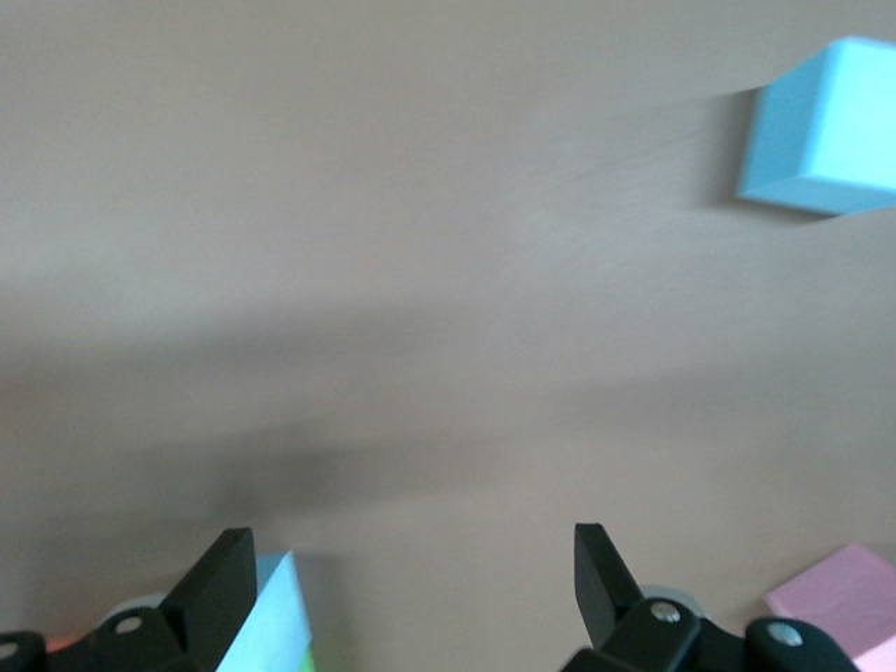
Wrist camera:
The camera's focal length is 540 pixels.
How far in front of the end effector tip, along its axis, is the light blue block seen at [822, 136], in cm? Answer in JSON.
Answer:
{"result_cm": 10}
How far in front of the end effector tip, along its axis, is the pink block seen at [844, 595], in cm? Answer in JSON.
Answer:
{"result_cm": 12}
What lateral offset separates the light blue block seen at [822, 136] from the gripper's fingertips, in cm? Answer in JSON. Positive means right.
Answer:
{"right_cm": 18}
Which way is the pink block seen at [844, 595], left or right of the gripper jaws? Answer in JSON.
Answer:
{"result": "right"}
